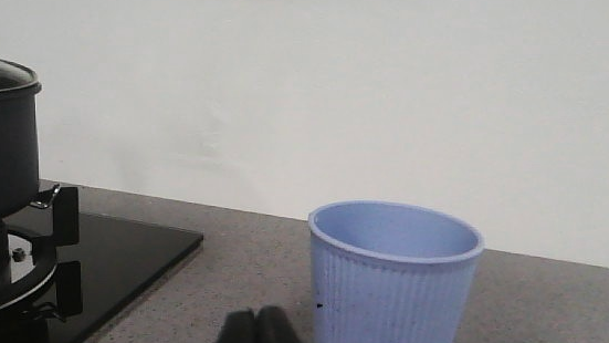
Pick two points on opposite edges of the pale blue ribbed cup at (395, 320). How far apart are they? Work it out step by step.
Real span ≈ 6.8 cm
Edges: (313, 294), (452, 339)
Apparent span = √((452 - 313)² + (339 - 294)²) = 146 px
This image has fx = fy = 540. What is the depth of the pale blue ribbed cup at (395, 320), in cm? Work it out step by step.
Distance from the camera = focal length · real span / apparent span = 540 · 6.8 / 146 = 25.2 cm
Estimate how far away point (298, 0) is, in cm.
54.8
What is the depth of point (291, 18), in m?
0.554
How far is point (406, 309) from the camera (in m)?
0.242
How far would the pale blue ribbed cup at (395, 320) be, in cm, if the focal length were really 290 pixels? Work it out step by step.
Distance from the camera = focal length · real span / apparent span = 290 · 6.8 / 146 = 13.5 cm
